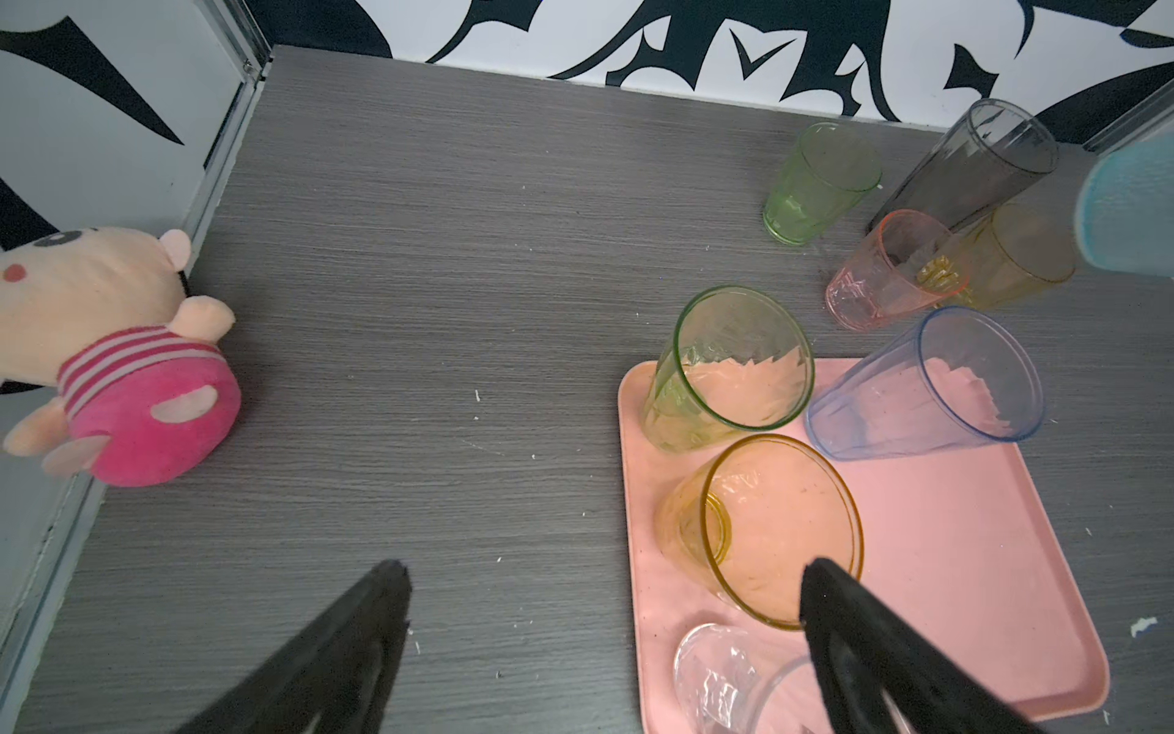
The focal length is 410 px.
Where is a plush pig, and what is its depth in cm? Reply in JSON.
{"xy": [140, 424], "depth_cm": 24.0}
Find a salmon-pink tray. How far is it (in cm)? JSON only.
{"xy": [963, 556], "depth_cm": 34.9}
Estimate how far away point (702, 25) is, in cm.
49.8
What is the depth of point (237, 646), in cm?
26.3
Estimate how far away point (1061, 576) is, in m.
0.348
